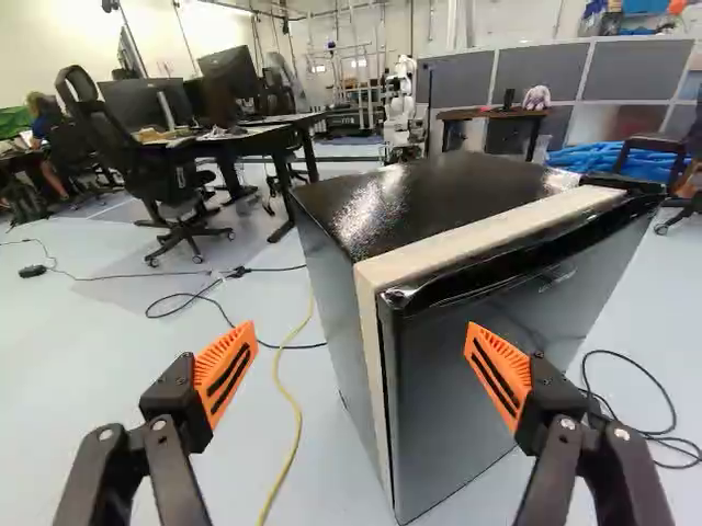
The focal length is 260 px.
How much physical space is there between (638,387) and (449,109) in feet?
9.958

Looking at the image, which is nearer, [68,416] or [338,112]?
[68,416]

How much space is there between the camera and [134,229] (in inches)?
103.85

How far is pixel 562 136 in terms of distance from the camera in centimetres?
285.2

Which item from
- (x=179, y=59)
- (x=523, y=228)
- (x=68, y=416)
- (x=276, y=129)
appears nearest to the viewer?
(x=523, y=228)

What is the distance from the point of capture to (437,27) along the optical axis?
5.378 m

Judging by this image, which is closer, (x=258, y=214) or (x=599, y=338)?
(x=599, y=338)

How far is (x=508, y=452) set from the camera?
77.3cm

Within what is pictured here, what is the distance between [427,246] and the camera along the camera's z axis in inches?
11.87

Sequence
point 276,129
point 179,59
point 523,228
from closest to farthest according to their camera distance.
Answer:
point 523,228 → point 276,129 → point 179,59

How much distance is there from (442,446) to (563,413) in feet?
1.453

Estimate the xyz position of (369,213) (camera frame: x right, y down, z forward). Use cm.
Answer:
(1.1, -8.9, 39.5)

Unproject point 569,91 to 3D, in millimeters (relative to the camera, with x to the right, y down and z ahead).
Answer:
(2133, -1857, 2635)

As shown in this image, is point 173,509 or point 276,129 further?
point 276,129

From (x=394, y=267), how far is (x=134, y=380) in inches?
55.86

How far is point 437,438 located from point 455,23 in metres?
4.230

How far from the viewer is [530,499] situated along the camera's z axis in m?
0.080

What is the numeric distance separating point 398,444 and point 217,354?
0.354 m

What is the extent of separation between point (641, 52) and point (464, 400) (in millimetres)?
3875

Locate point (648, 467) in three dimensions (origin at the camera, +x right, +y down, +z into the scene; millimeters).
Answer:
(100, 68, 86)

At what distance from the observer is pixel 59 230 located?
2.873 metres

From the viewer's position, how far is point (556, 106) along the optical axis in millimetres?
2727

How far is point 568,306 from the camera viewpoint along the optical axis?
392 millimetres
